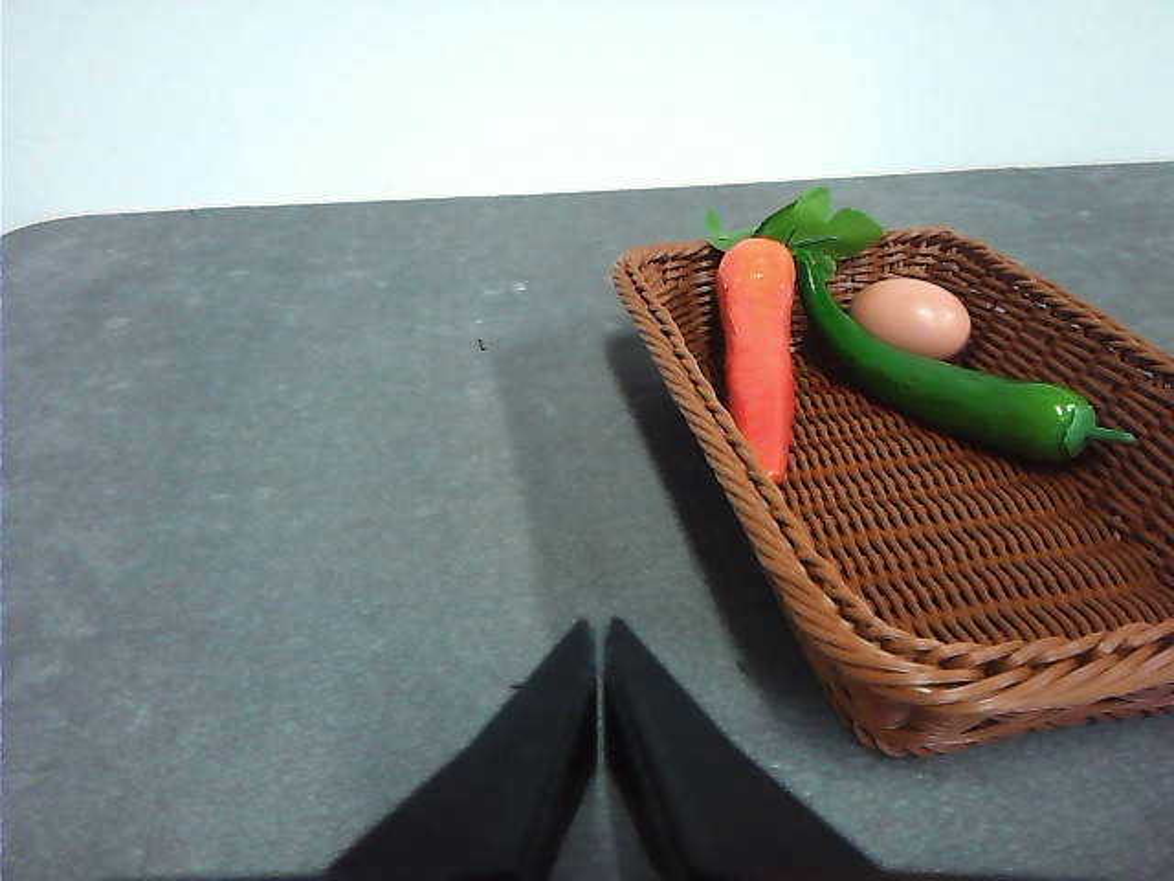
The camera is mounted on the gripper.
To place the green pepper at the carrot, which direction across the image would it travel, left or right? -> left
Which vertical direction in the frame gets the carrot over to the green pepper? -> down
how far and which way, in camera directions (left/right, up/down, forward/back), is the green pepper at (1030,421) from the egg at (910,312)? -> 2.1 cm right / 5.4 cm down / 7.0 cm back
